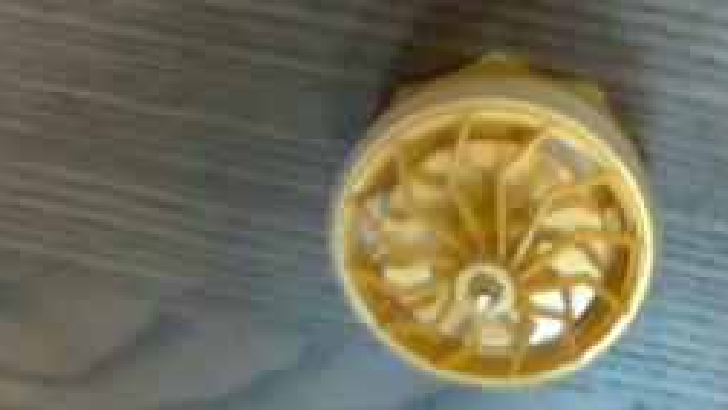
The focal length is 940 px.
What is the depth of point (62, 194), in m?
0.17
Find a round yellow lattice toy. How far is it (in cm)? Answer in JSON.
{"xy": [492, 229], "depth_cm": 14.2}
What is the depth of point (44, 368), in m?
0.19
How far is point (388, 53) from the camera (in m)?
0.16
